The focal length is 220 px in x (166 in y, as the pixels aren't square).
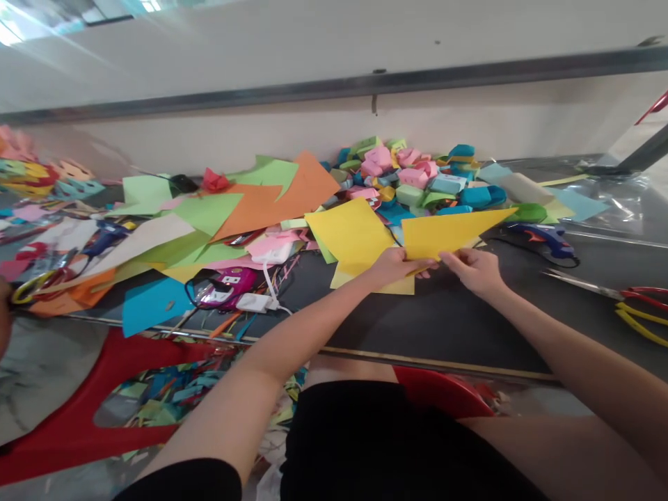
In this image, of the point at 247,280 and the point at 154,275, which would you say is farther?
the point at 154,275

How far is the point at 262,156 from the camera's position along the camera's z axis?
26.53 inches

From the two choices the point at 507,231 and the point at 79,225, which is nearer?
the point at 507,231

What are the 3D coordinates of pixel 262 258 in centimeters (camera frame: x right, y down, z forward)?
(-14.1, 2.0, 45.7)

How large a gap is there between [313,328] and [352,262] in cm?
18.3

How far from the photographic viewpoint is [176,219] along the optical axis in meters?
0.624

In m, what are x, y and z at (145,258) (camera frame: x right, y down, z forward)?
(-0.424, 0.024, 0.540)

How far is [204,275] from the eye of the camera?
0.492m

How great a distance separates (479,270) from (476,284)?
28 mm

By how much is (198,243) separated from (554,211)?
0.794m

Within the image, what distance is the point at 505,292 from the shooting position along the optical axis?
0.292 meters

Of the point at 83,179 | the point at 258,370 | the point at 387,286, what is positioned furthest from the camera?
the point at 83,179

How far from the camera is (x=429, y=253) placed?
0.339 meters

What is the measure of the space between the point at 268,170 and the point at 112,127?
1.560 ft

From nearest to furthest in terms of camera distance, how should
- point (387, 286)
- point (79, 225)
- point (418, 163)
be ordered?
1. point (387, 286)
2. point (418, 163)
3. point (79, 225)

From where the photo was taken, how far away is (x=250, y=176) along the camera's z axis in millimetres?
697

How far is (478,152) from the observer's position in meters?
0.559

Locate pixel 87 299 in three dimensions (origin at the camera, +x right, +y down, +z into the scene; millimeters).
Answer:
(-504, 133, 502)

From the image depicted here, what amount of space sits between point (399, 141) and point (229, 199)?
499 mm

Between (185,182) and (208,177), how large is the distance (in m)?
0.124

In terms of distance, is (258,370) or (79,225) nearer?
(258,370)

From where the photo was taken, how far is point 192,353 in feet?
3.312

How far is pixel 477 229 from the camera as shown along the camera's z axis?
29.5cm
